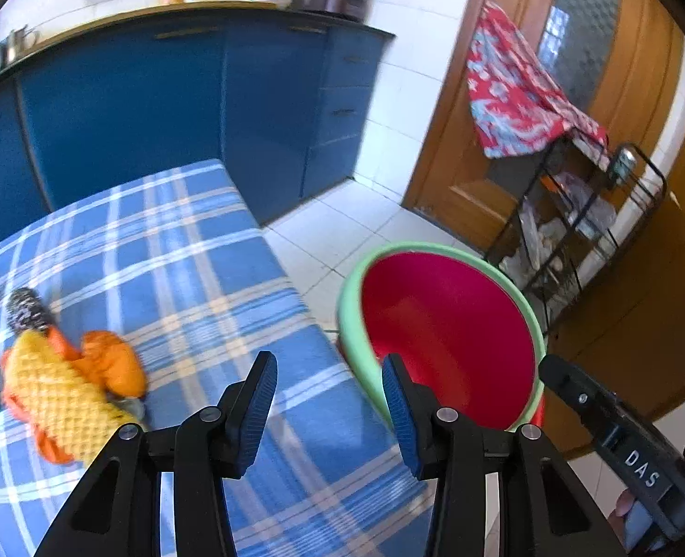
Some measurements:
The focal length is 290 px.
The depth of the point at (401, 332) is 45.3 cm.
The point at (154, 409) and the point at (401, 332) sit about 37.8 cm from each other.
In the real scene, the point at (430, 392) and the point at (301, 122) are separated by 99.4 cm, point to point.
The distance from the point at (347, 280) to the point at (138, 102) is 57.3 cm.
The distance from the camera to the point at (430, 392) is 8.9 cm.
